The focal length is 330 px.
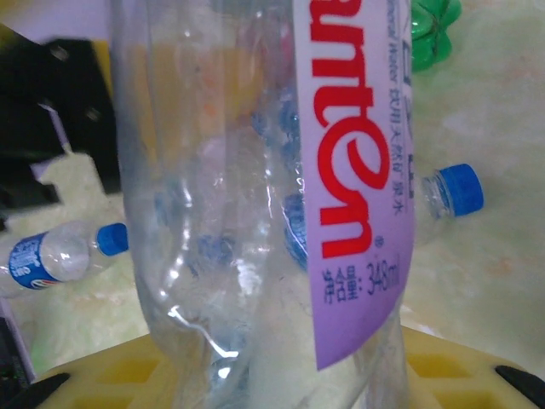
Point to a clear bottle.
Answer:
[255, 170]

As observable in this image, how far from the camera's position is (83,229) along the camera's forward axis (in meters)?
0.343

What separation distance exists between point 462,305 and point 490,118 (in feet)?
0.432

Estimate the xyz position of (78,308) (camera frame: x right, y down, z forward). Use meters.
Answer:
(-0.205, 0.108, 0.343)

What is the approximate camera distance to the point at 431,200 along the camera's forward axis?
19.7cm

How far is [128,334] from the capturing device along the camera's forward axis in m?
0.300

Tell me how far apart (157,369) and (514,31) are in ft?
1.043

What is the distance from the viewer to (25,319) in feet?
1.239

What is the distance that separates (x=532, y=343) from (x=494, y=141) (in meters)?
0.127

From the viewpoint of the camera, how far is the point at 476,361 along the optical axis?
6.4cm

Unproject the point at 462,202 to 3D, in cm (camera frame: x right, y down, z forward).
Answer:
(10.6, -0.2, 18.6)

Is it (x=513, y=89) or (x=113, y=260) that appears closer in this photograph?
(x=513, y=89)

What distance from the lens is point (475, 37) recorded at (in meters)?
0.260

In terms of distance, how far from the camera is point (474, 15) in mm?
267

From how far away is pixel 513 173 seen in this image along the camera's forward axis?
21.0 centimetres

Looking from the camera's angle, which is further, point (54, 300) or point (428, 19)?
point (54, 300)

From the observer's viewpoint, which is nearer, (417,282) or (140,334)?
(417,282)

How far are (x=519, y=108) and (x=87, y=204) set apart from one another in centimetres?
44.6
